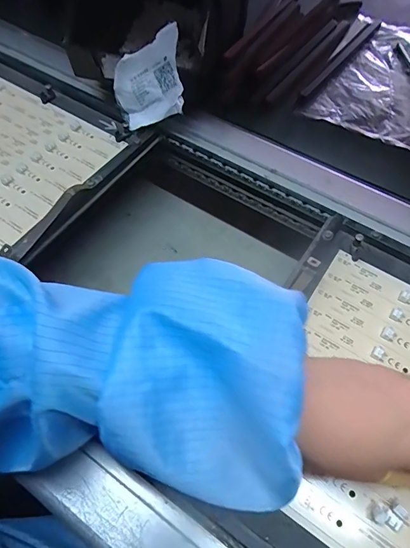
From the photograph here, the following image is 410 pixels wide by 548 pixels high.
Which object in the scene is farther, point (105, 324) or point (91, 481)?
point (91, 481)

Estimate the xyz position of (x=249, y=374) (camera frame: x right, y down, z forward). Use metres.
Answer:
(0.020, 0.045, 0.171)

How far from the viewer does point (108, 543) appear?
23.2 cm

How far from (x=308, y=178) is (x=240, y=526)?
0.995ft

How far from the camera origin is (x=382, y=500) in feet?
0.821

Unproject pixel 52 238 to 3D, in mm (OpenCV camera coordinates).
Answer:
(-147, -34, 363)

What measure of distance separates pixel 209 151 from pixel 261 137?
0.194 feet

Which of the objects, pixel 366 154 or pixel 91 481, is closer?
pixel 91 481

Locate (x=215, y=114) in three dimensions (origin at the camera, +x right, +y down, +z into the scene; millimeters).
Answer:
(12, -176, 416)

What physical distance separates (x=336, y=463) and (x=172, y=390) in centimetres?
9.9

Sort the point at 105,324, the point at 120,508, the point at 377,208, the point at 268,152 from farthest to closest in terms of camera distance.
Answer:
the point at 268,152, the point at 377,208, the point at 120,508, the point at 105,324

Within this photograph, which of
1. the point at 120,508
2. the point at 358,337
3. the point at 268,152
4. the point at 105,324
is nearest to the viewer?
the point at 105,324

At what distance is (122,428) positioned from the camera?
0.180 meters

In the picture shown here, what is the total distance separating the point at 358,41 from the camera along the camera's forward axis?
19.66 inches

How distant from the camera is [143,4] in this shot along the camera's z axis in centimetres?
49.7

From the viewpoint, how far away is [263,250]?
0.488 metres

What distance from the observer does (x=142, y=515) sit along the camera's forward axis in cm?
24.2

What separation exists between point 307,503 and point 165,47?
39.9 centimetres

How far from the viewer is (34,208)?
375 millimetres

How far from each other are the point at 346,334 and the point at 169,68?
30.1 cm

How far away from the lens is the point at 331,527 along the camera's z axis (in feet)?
0.807

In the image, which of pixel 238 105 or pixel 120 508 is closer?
pixel 120 508

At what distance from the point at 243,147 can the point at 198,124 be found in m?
0.058
